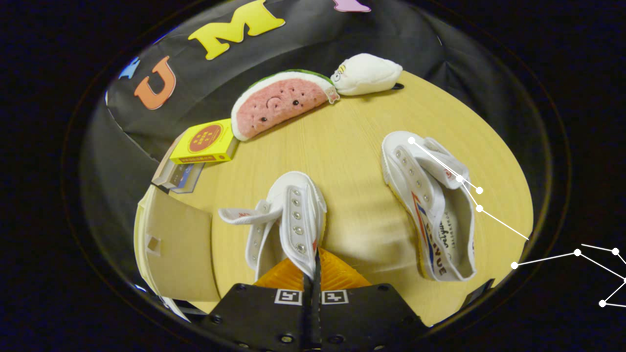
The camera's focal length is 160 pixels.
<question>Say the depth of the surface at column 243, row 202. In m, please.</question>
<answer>0.28 m</answer>
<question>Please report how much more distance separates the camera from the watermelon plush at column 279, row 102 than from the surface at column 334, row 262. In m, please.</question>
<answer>0.21 m</answer>
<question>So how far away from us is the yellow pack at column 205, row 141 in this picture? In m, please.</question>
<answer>0.38 m</answer>
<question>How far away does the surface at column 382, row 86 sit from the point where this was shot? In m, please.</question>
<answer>0.29 m</answer>
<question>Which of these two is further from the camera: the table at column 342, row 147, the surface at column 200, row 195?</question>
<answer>the surface at column 200, row 195</answer>
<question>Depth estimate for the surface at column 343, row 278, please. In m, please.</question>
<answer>0.09 m</answer>
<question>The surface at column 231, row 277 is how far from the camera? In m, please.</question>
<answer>0.19 m</answer>
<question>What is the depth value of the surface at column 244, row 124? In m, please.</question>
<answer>0.34 m</answer>
